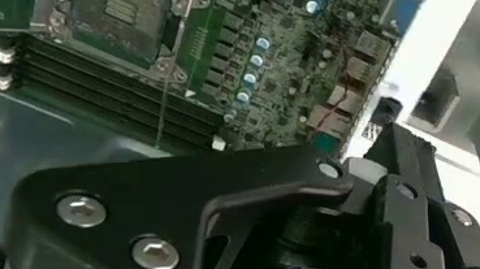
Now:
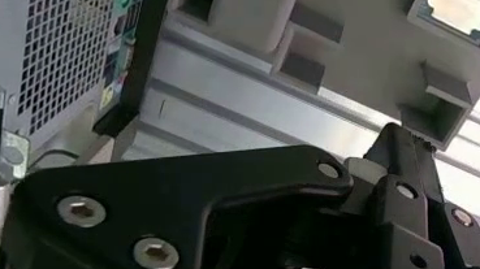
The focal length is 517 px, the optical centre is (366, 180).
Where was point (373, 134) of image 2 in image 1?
out of view
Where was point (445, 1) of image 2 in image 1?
out of view
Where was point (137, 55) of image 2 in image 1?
hidden
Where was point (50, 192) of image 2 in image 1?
on the gripper
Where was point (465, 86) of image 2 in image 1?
out of view
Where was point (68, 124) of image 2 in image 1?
hidden
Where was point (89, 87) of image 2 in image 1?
hidden
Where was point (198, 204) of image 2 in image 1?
on the gripper
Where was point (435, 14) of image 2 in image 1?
out of view
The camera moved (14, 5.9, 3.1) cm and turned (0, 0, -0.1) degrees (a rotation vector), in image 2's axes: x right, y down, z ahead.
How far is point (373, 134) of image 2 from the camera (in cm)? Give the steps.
Match in image 1: out of view, so can't triangulate
Depth by eye ≈ 39.0 cm
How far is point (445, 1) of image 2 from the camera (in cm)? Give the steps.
Match in image 1: out of view, so can't triangulate
Depth by eye ≈ 31.7 cm
